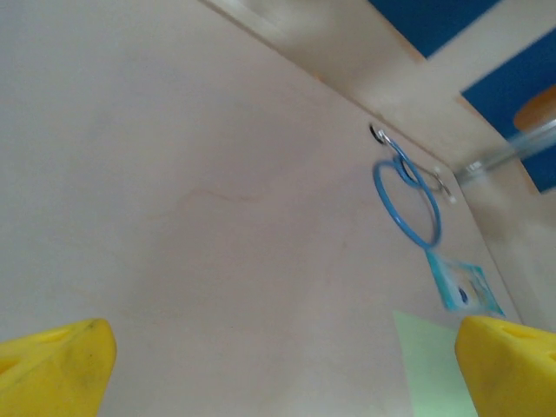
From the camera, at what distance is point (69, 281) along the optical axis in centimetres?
19.4

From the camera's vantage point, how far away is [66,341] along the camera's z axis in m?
0.08

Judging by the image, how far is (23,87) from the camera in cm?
23.1

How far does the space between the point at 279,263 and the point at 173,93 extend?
0.19m

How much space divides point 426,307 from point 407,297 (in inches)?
1.64

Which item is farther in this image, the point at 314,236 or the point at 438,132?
the point at 438,132

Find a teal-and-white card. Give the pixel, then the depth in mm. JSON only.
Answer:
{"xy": [465, 289], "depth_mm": 519}

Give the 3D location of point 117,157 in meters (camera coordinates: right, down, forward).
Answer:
(-0.120, -0.037, 0.253)

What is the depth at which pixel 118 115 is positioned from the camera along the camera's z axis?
27.0 centimetres

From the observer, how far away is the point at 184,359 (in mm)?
215

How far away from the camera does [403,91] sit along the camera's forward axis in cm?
63.1

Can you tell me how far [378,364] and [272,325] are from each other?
0.437 ft

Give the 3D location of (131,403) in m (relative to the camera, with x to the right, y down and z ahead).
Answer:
(-0.081, 0.107, 0.186)

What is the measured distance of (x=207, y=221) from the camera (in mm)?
279

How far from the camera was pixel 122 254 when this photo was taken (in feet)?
0.72

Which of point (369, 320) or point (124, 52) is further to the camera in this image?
point (369, 320)

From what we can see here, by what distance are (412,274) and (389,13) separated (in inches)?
15.01
